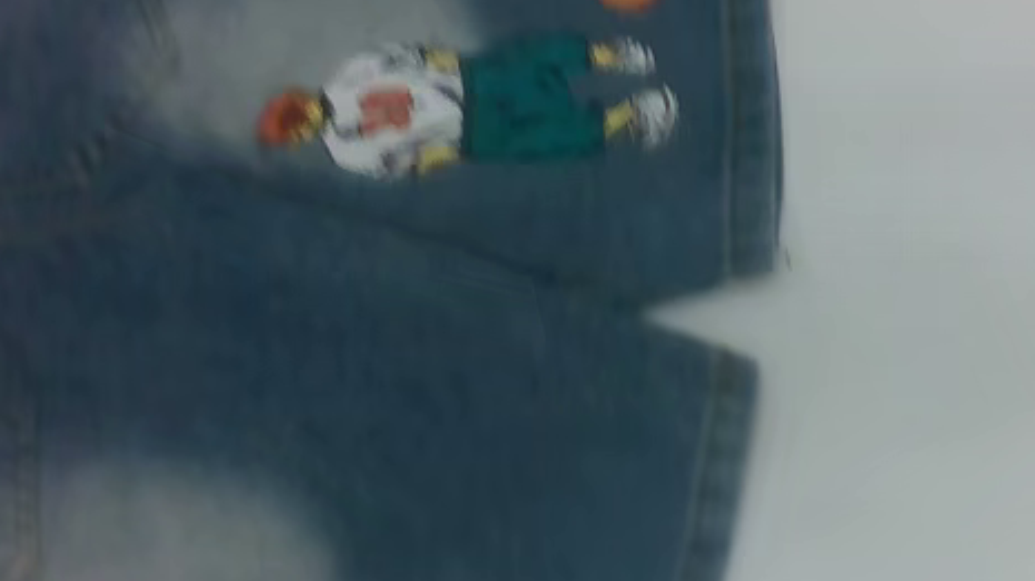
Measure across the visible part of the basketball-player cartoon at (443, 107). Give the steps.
True size ≈ 16.7 cm
Edges: (262, 119), (673, 94)
Size in pixels = √((673 - 262)² + (119 - 94)²) = 412 px
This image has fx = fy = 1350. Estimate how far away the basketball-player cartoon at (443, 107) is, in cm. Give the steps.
Distance = focal length × true size / size in pixels = 1350 × 16.7 / 412 = 54.7 cm
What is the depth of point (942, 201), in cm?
50.6
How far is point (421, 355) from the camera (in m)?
0.497
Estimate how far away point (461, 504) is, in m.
0.476
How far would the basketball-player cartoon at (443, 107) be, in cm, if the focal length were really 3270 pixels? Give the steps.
Distance = focal length × true size / size in pixels = 3270 × 16.7 / 412 = 132.5 cm
